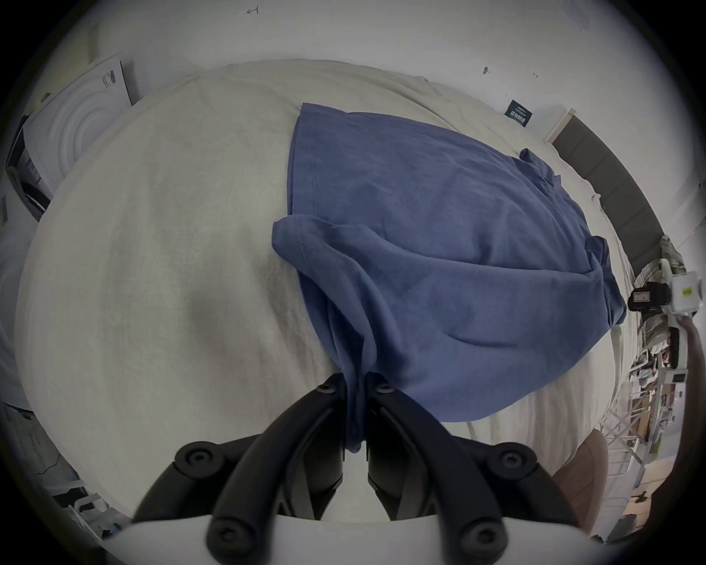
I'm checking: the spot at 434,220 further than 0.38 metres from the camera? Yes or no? No
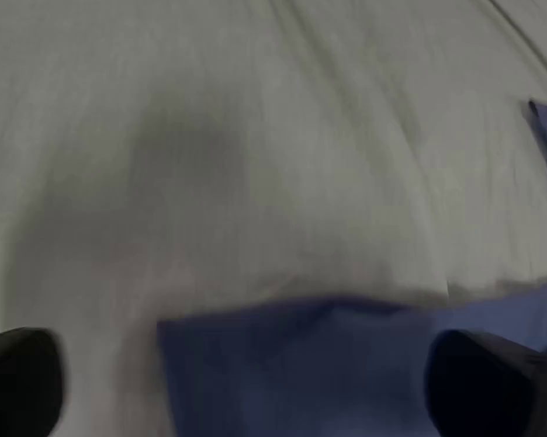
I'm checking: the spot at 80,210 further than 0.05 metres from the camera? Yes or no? Yes
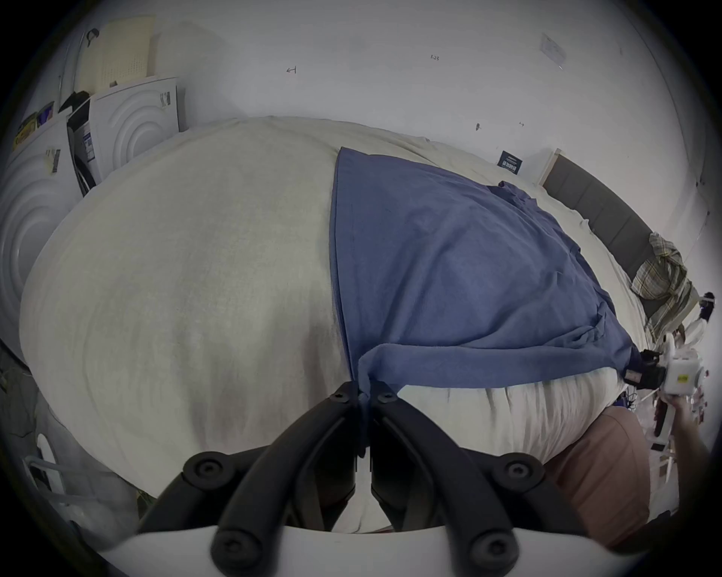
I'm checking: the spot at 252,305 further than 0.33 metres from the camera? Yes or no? No
